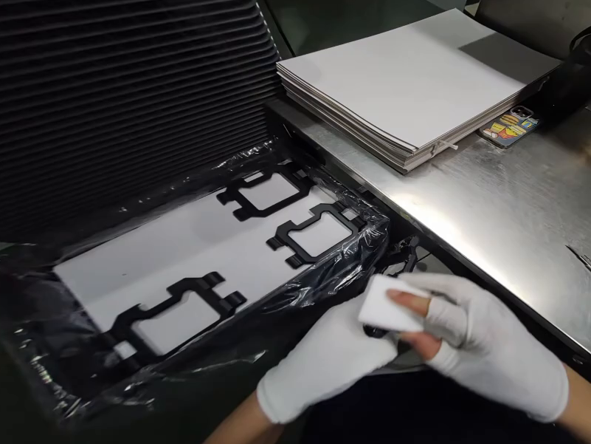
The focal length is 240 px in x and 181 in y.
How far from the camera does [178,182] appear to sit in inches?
24.82

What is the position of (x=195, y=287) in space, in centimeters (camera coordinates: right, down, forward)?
(-16.2, 15.6, 60.2)

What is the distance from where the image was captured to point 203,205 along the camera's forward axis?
2.271 feet

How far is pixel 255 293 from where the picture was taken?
0.58 m

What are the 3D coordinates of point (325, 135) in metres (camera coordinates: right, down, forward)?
(0.044, -0.200, 0.438)

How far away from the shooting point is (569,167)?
286mm

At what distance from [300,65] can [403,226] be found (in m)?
0.42

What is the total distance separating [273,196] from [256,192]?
1.69 inches

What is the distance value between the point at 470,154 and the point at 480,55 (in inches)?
22.78

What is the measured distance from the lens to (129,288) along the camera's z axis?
2.176 feet

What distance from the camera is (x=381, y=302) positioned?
0.21 metres

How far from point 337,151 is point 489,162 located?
10.92 inches

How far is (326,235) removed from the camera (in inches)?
22.15

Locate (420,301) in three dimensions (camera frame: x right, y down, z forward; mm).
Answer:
(98, 92, 192)

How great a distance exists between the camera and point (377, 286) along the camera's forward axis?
0.716 ft

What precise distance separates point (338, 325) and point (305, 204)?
1.306ft

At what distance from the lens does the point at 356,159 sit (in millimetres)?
410
